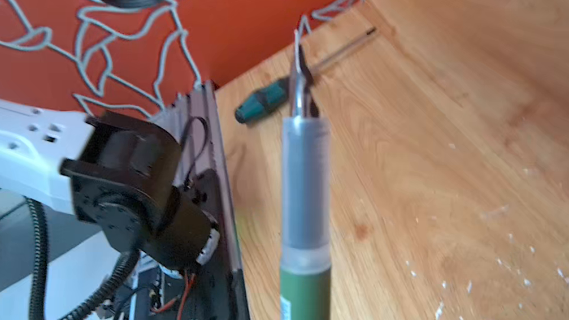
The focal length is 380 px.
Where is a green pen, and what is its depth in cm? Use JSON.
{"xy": [309, 213], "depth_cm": 7.8}
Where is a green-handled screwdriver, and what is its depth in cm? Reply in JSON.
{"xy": [268, 98], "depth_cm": 48.0}
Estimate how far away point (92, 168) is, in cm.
28.4
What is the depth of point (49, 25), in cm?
53.6
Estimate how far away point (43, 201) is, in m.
0.299
